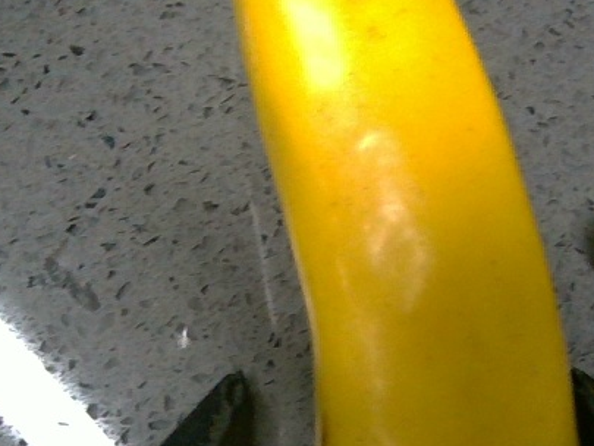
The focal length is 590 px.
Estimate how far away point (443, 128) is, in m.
0.08
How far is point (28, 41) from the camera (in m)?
0.11
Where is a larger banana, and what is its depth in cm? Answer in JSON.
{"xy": [390, 189], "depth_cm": 7.4}
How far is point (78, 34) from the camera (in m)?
0.12
